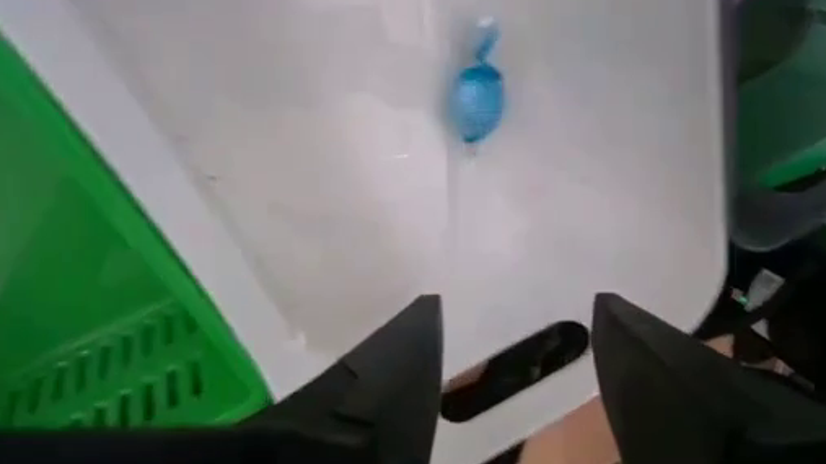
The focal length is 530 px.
Which side of the image would the blue wrapped candy move toward on its way to the white bin @ (346, 181), the left or the right? Format: JSON

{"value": "left"}

When the white bin @ (346, 181) is moved to the blue wrapped candy, is the motion up or down in the image? Format: JSON

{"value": "up"}

Which way, up or down in the image, would the blue wrapped candy have to slide to end up at the green bin @ (67, 345)? Format: JSON

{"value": "down"}

Quick check: if the gripper pushes 0.14 m straight ahead, do the fingertips stop short of the blue wrapped candy? Format: JSON

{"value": false}

Is the green bin @ (67, 345) left of the claw? Format: JSON

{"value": true}

